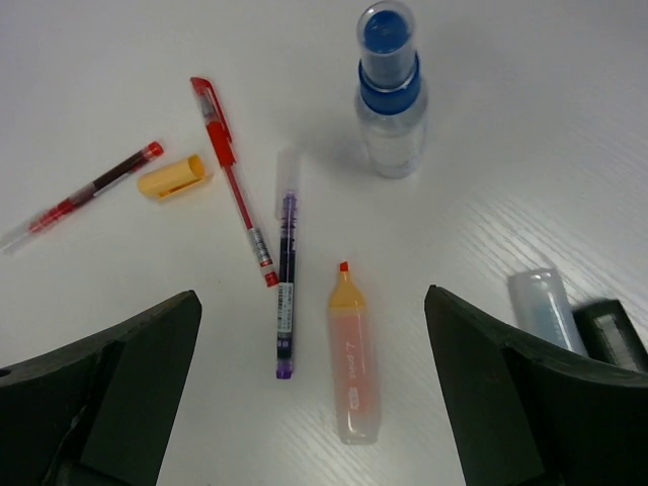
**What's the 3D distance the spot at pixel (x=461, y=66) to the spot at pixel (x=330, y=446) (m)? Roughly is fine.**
0.24 m

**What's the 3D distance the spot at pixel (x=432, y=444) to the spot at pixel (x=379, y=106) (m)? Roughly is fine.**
0.19 m

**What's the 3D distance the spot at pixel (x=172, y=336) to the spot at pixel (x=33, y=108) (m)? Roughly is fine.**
0.27 m

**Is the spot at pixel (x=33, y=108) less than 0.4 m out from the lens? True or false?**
true

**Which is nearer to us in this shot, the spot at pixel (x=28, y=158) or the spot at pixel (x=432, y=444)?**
the spot at pixel (x=432, y=444)

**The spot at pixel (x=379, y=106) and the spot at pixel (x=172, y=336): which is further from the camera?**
the spot at pixel (x=379, y=106)

